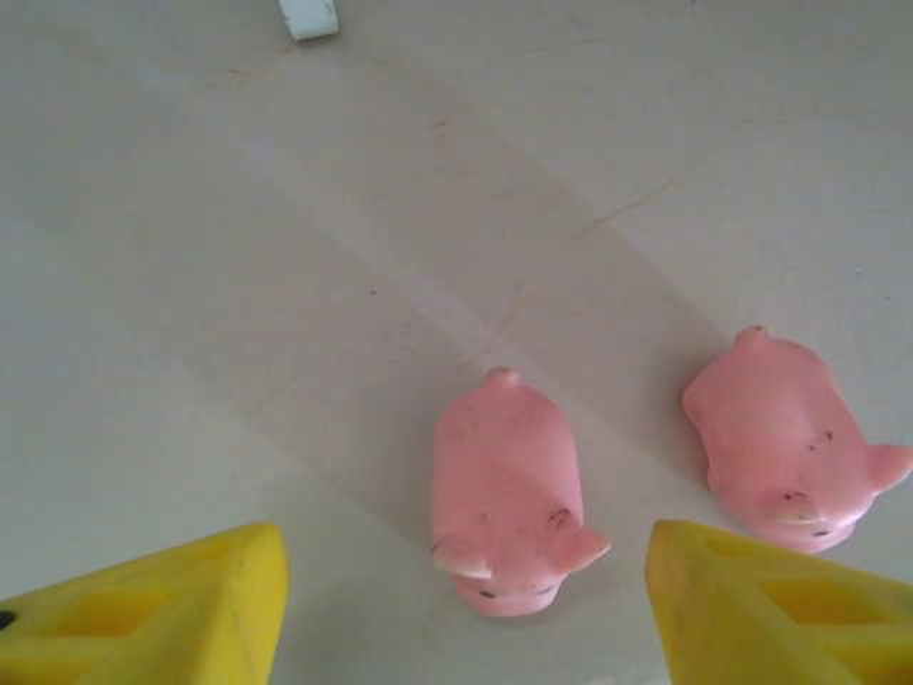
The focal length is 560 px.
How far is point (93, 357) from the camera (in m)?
0.127
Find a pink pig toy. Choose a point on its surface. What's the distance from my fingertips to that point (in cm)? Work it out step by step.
Where the fingertips would meet: at (466, 550), depth ≈ 9.4 cm
Pink pig toy: at (511, 535), depth ≈ 10.3 cm
Ahead = object depth - fingertip depth = 10.3 - 9.4 = 0.9 cm
Right of the fingertips ≈ 0.8 cm
Down from the fingertips ≈ 0.1 cm
Distance = √(ahead² + right² + down²) = √(0.9² + 0.8² + 0.1²) = 1.2 cm
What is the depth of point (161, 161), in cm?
13.3
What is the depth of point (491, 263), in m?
0.135
